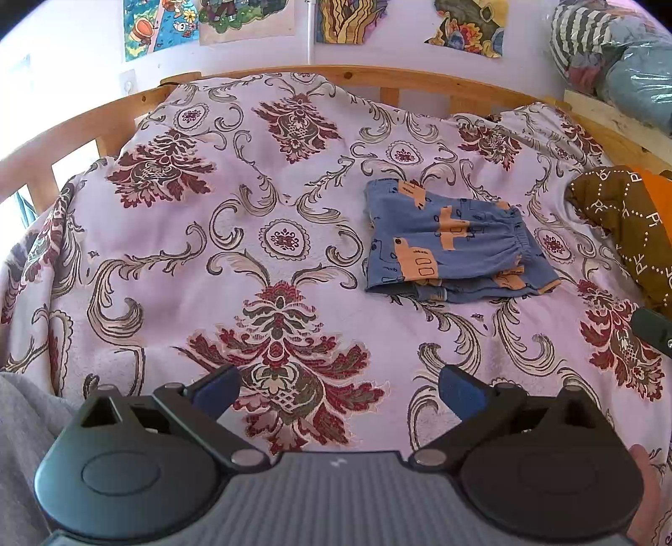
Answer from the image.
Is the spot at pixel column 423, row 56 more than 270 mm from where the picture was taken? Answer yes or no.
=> Yes
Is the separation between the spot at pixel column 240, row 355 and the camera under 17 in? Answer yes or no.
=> Yes
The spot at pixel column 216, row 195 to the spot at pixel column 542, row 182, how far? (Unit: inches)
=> Approx. 22.0 in
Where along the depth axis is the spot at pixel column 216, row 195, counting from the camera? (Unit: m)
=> Approx. 0.359 m
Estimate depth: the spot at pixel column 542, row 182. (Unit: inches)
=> Approx. 18.7 in
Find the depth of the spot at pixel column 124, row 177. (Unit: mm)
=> Approx. 313 mm
